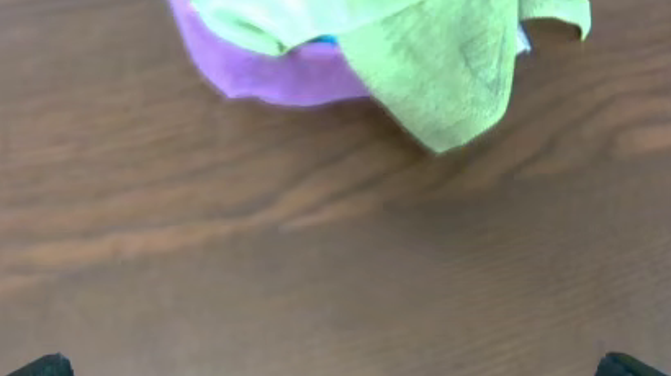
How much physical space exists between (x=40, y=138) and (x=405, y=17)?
248 mm

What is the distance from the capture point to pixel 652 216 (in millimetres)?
340

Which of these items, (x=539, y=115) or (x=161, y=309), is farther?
(x=539, y=115)

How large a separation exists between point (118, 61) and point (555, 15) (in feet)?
0.998

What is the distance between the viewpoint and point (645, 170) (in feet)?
1.150

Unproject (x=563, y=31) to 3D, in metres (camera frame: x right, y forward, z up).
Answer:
(0.164, 0.387, 0.112)

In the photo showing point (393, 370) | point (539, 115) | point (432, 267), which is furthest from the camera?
point (539, 115)

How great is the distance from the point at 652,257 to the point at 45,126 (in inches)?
15.80

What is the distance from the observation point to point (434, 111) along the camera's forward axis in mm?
312

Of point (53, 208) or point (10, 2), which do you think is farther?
point (10, 2)

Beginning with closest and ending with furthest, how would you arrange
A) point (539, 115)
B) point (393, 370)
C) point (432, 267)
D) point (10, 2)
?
point (393, 370), point (432, 267), point (539, 115), point (10, 2)

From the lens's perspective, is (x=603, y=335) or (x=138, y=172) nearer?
(x=603, y=335)

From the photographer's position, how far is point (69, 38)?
377mm

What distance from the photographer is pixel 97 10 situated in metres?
0.386

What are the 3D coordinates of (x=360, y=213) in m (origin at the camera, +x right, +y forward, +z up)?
(0.016, 0.336, -0.016)

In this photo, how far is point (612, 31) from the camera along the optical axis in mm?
388

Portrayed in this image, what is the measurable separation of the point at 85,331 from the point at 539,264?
0.276m

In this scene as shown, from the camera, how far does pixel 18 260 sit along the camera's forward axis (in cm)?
32.0

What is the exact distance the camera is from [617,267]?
0.328 metres

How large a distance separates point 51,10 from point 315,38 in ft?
0.689

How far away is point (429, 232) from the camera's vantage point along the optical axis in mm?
333

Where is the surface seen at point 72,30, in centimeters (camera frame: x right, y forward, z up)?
(-18.8, 37.9, 11.3)

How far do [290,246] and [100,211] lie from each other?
0.402 feet
